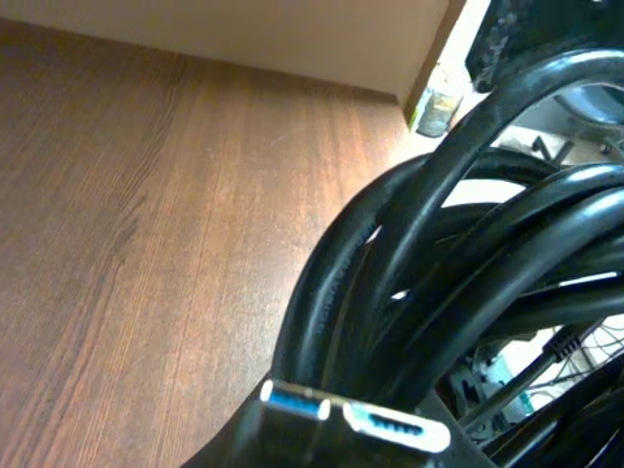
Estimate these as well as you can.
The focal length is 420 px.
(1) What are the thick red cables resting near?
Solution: The thick cables are black, not red, and they are near a wood-grain surface.
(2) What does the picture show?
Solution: A bundle of thick, glossy cables is seen close up beside a brown wood-grain surface, with clutter in the background at the right.
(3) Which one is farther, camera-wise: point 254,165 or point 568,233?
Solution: point 254,165
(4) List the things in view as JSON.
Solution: ["black cables", "brown wood-grain surface", "beige panel", "small clear container", "dark gripper with shiny parts"]
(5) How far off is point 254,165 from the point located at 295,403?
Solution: approx. 54.1 cm
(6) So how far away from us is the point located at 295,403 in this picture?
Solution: approx. 7.0 cm
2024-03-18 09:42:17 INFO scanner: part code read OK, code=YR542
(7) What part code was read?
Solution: The part code read was YR542.
